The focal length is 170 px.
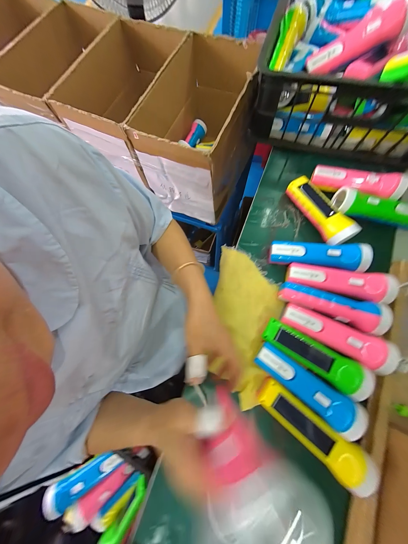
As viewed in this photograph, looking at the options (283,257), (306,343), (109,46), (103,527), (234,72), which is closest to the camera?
(306,343)

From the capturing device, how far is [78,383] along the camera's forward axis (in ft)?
0.606

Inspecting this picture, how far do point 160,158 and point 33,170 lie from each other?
0.331m

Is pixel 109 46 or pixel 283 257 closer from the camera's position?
pixel 283 257

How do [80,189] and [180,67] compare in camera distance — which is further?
[180,67]

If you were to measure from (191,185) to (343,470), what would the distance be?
0.576 metres

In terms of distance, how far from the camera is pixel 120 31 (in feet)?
1.604

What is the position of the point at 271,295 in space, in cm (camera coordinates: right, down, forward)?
(13.2, 4.6, 34.0)

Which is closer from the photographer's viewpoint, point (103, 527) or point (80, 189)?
point (80, 189)

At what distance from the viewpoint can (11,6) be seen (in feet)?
1.739

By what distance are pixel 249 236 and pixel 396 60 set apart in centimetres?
34.2

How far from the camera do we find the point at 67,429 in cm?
21.1

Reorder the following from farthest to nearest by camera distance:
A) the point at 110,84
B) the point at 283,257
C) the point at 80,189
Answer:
the point at 110,84, the point at 283,257, the point at 80,189

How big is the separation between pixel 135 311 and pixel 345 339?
33.4 centimetres

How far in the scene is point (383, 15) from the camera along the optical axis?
307 millimetres

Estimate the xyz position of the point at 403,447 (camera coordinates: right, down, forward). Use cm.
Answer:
(29.2, 25.7, 25.3)

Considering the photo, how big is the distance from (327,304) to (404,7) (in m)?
0.528

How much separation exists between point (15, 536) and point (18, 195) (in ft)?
2.545

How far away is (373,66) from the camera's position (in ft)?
0.994

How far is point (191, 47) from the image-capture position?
45.5 cm

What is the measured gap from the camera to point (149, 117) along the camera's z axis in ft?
1.387

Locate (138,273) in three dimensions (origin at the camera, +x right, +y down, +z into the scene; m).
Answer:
(-0.093, 0.002, 0.245)

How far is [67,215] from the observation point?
154 millimetres
